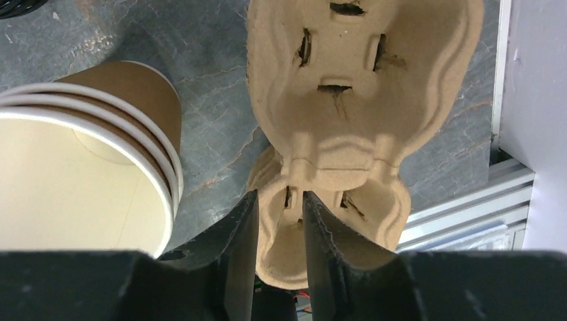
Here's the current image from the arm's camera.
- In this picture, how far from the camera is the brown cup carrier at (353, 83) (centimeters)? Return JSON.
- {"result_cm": 18.9}
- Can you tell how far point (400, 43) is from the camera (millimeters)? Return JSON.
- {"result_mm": 166}
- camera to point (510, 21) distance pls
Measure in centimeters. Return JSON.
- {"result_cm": 26.6}
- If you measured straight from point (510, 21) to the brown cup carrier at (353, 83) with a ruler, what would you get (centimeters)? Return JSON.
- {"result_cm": 18.8}
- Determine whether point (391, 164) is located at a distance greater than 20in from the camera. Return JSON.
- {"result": false}
